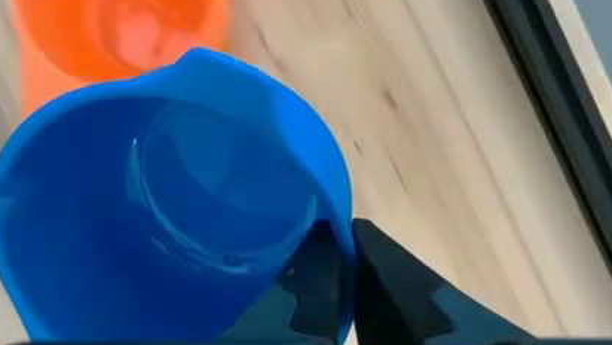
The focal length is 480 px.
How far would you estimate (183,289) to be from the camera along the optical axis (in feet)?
0.437

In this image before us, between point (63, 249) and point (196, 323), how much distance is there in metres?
0.039

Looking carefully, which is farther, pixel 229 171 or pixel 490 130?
pixel 490 130

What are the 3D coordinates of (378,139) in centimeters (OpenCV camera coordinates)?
(3.7, -1.8, 24.9)

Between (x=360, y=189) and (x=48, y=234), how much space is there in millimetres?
165

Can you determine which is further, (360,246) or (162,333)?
(162,333)

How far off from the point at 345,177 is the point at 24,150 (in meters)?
0.069

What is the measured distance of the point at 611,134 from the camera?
0.763 feet

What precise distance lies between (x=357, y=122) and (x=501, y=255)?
0.104 m

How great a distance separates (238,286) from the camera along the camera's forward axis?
0.135m

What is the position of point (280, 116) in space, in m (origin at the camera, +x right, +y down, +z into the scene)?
(-0.005, -0.011, 0.095)

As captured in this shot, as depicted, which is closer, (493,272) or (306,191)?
(306,191)

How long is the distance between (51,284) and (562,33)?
0.764 ft

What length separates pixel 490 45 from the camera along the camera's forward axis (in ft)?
0.799

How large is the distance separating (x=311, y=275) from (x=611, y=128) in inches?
8.65

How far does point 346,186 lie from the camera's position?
0.104 meters

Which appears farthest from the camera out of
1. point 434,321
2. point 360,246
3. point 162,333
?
point 162,333

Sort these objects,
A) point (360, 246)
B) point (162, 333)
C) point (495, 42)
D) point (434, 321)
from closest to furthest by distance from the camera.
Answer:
1. point (434, 321)
2. point (360, 246)
3. point (162, 333)
4. point (495, 42)

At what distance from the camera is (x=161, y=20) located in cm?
24.1

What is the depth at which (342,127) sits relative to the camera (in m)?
0.248

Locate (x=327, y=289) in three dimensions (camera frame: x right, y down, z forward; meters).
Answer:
(0.003, 0.017, 0.071)

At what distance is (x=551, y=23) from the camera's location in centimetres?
22.2

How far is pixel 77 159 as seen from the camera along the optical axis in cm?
11.7
